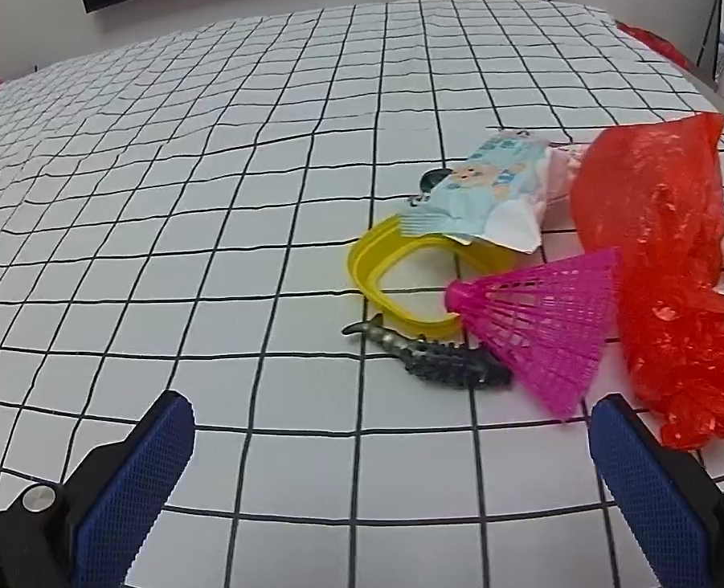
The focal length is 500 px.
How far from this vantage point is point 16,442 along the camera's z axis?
0.671ft

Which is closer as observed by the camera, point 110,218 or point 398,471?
point 398,471

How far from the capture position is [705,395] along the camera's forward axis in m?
0.138

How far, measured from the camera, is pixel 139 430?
0.090 metres

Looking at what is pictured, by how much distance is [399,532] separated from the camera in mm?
165

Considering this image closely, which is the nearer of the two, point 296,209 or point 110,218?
point 296,209

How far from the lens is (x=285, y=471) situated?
18.8cm

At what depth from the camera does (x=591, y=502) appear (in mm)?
160

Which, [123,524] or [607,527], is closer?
[123,524]

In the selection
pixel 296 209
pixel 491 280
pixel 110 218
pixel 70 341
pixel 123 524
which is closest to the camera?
pixel 123 524

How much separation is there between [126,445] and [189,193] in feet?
0.918

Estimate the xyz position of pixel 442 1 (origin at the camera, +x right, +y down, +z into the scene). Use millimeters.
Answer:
(111, -417, 607)

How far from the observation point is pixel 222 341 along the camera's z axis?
23.8 cm

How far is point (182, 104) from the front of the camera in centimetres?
45.1

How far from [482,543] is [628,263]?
12.1 cm

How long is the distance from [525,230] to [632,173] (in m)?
0.054

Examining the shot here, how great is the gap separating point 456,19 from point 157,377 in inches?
21.22

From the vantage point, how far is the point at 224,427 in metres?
0.204

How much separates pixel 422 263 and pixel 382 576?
0.518 feet

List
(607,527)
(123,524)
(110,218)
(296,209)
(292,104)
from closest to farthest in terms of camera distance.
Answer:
1. (123,524)
2. (607,527)
3. (296,209)
4. (110,218)
5. (292,104)

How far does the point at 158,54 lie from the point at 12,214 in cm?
36.9

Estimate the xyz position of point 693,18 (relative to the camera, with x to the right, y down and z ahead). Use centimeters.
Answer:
(107.5, -88.5, 114.2)

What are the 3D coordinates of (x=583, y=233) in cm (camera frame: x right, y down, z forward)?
(9.7, -2.6, 19.9)
